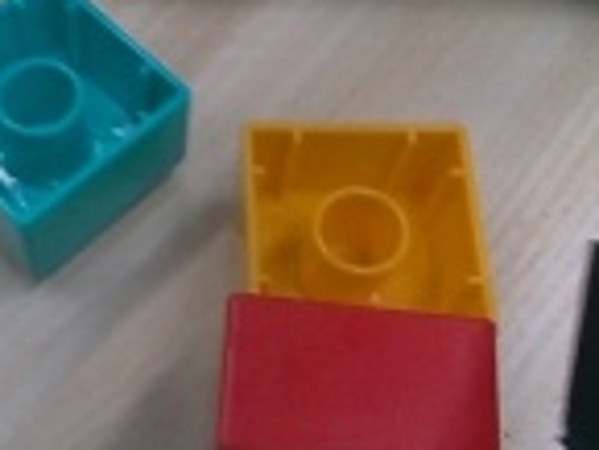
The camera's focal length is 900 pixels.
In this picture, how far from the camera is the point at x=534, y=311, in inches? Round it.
6 inches
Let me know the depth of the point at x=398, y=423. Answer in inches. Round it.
4 inches
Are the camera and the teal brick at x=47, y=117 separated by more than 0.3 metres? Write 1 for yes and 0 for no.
0
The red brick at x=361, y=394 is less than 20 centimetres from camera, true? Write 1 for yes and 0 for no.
1
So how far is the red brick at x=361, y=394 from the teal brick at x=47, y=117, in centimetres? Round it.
7 centimetres
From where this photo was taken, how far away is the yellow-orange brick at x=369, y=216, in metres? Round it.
0.13 metres
